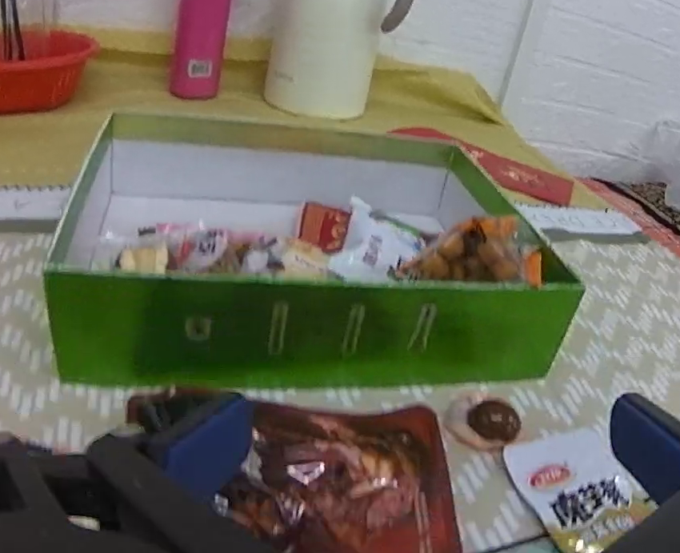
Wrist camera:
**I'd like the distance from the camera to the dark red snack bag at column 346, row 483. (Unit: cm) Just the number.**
24.9

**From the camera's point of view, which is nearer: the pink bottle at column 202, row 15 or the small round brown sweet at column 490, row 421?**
small round brown sweet

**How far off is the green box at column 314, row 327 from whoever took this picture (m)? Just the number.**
0.286

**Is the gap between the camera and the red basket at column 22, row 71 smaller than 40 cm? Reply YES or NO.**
NO.

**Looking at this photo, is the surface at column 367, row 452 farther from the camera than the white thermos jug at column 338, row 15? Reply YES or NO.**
NO.

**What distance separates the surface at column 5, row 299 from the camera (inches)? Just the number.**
12.6

